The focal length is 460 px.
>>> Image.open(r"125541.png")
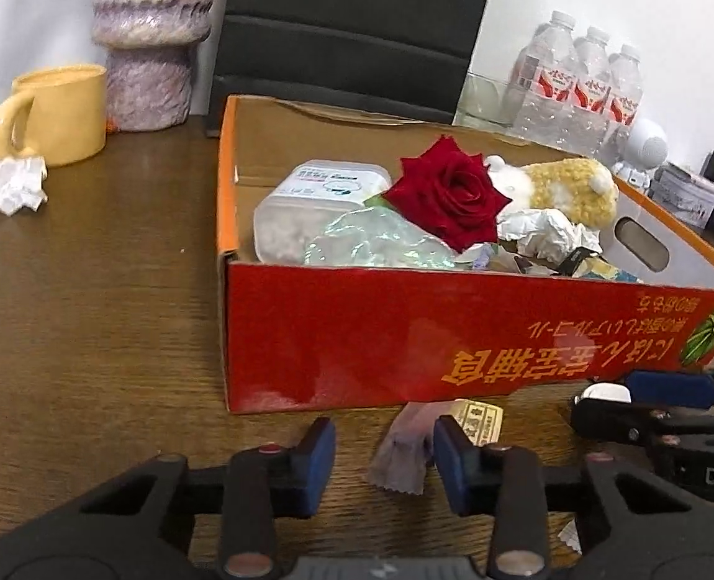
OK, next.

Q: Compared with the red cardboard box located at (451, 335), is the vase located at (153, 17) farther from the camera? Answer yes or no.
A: yes
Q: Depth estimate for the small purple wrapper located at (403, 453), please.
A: 167 mm
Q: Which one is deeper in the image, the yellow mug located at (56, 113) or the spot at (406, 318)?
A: the yellow mug located at (56, 113)
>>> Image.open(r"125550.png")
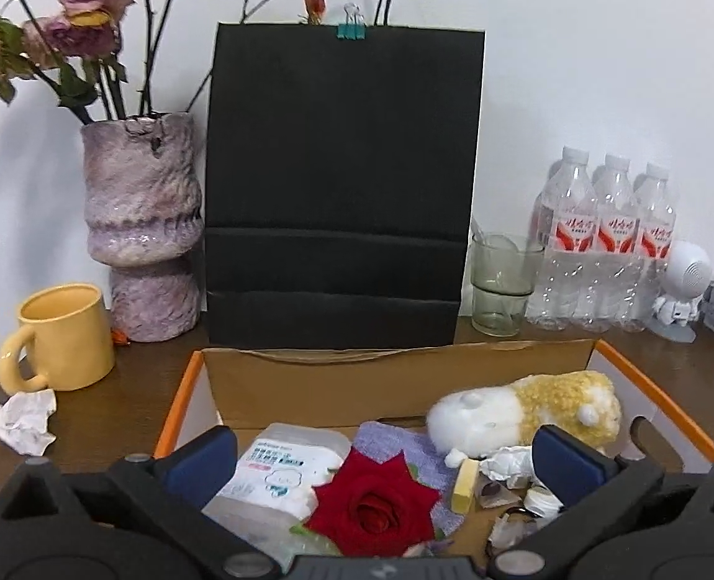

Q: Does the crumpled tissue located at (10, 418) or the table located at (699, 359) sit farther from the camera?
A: the table
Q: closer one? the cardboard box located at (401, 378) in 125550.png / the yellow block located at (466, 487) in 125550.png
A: the yellow block
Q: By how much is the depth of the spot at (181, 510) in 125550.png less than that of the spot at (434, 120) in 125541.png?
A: 395 mm
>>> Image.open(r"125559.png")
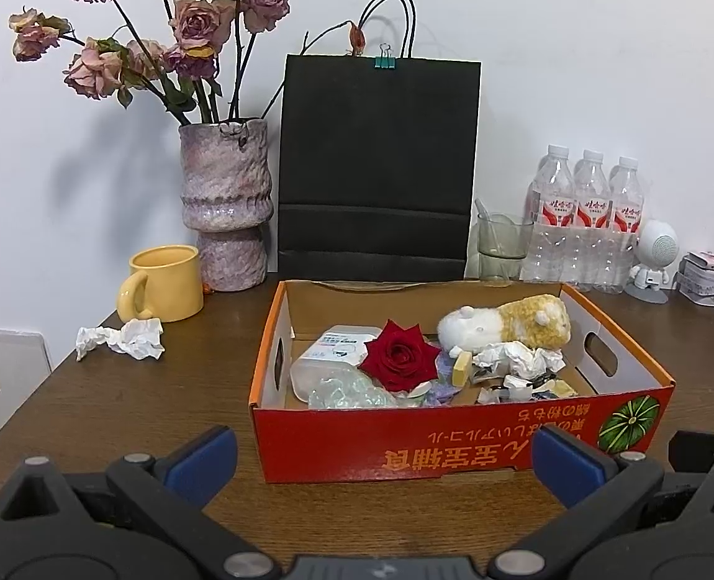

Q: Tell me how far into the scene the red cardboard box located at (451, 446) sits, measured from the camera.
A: 306 mm
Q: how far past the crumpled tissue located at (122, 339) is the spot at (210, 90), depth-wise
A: 82 mm
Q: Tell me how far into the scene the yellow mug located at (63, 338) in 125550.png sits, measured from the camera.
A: 361 mm
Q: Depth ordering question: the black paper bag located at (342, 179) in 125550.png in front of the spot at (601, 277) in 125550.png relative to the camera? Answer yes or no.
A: yes
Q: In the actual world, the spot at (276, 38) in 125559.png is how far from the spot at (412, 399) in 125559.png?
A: 562 mm
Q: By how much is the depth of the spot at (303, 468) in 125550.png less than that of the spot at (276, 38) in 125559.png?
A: 377 mm
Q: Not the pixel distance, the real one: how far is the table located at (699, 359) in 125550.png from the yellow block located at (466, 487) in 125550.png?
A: 429 mm
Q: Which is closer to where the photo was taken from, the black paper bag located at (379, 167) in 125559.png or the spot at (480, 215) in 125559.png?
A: the black paper bag located at (379, 167) in 125559.png
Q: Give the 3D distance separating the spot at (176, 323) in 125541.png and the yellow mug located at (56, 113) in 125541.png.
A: 257 mm
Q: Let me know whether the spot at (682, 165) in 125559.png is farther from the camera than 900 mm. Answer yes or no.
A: no
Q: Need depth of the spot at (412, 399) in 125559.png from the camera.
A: 360 mm
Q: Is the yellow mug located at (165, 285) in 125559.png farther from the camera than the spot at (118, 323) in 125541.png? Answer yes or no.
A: yes
